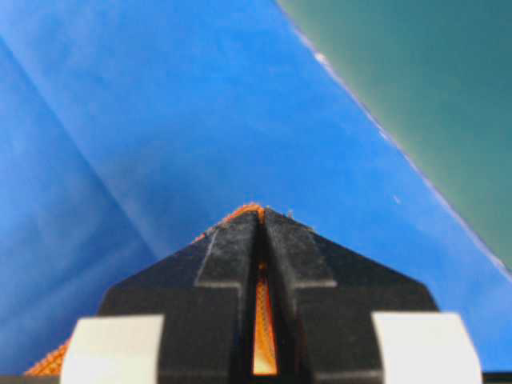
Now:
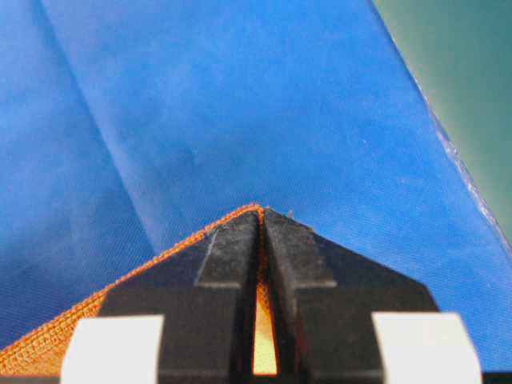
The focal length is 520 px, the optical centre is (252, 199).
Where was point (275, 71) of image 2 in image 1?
out of view
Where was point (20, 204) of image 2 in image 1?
out of view
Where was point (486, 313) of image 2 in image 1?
[342, 152]
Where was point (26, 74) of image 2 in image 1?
out of view
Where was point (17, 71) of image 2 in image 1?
out of view
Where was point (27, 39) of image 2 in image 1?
out of view
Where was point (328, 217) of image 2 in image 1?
[201, 100]
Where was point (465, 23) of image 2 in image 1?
out of view
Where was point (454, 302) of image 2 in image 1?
[315, 148]
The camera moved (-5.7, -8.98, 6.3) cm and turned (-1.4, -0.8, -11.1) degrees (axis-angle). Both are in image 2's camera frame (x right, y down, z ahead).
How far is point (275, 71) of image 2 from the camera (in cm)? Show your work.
Same point in image 1: out of view, so can't triangulate
Depth by eye ≈ 30.2 cm
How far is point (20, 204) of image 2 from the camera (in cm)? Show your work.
Same point in image 1: out of view, so can't triangulate
Depth by eye ≈ 26.3 cm
